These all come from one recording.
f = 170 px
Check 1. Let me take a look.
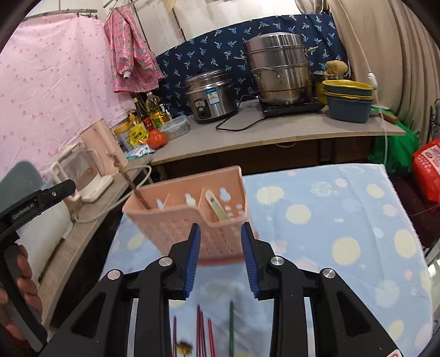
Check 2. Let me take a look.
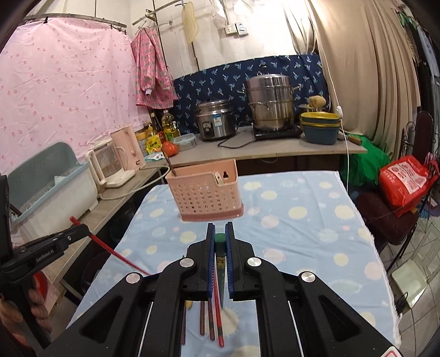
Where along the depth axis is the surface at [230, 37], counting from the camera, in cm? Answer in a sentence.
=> I'd say 106.3 cm.
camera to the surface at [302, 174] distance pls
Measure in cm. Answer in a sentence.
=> It's 59.6 cm away.
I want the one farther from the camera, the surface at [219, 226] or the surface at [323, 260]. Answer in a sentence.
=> The surface at [219, 226] is the farther one.
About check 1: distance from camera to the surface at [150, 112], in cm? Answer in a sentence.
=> I'd estimate 92.1 cm.
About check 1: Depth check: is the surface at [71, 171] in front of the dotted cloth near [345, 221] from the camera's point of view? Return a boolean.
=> False
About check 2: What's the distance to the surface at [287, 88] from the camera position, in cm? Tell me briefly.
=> Roughly 80.8 cm from the viewpoint.
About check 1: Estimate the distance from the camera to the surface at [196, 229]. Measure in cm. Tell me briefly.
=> 11.2 cm or so.
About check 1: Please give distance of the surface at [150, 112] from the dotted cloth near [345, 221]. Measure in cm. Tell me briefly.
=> ~104.0 cm
